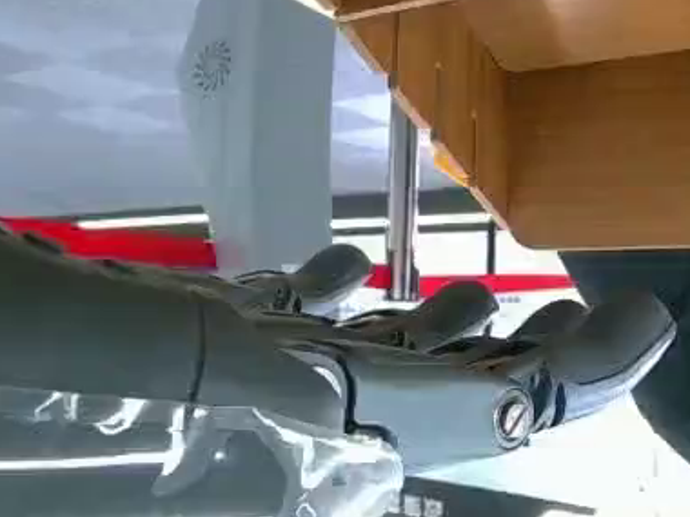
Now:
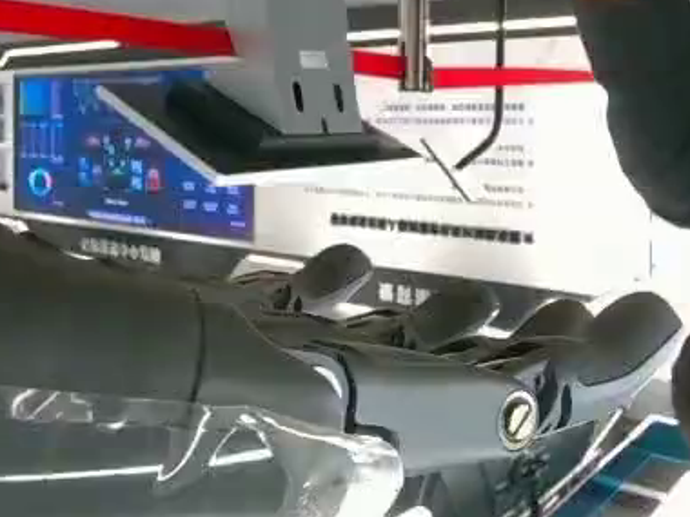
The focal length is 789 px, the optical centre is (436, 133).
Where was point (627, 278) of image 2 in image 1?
[627, 490]
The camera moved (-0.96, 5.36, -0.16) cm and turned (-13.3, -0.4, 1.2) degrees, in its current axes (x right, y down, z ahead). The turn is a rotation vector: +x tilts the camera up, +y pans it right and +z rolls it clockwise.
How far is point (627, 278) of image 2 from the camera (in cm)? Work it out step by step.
In image 1: (627, 490)
Lens distortion: small
Without the rotation = (627, 490) rotated by (13.3, 0.4, -1.2) degrees = (624, 284)
Shift in y = 284 − 278 = 6 px, too small to triangulate
Depth ≈ 528.9 cm
